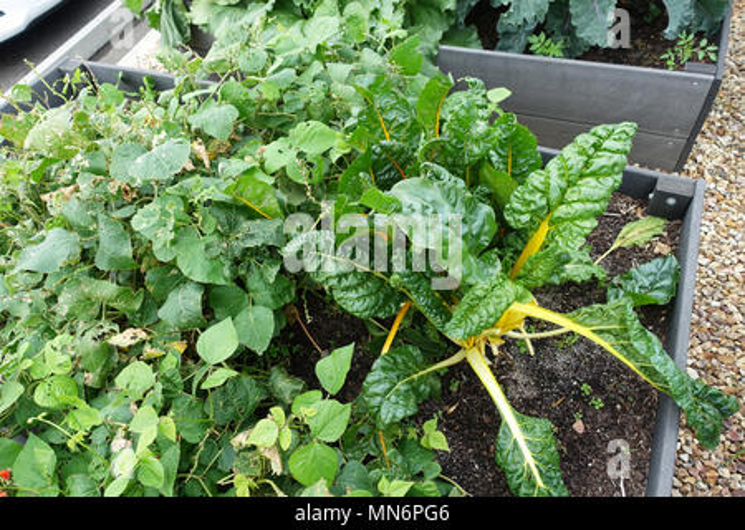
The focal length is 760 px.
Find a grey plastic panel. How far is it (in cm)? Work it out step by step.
Position in the image: (586, 90)
Opposite edges: (437, 63), (699, 106)
Apparent span = √((699 − 437)² + (106 − 63)²) = 266 px
True span ≈ 62.5 cm
Distance = focal length × true span / apparent span = 760 × 62.5 / 266 = 178.6 cm
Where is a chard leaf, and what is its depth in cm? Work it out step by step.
Position in the image: (570, 192)
Opposite edges: (510, 275), (629, 123)
Apparent span = √((629 − 510)² + (275 − 123)²) = 193 px
True span ≈ 30.0 cm
Distance = focal length × true span / apparent span = 760 × 30.0 / 193 = 118.1 cm
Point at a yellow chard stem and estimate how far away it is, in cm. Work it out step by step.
Position in the image: (576, 330)
Opposite edges: (515, 302), (658, 386)
Apparent span = √((658 − 515)² + (386 − 302)²) = 166 px
True span ≈ 26.5 cm
Distance = focal length × true span / apparent span = 760 × 26.5 / 166 = 121.3 cm
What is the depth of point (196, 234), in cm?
123.1
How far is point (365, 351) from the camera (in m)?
1.397
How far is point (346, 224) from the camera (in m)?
1.200
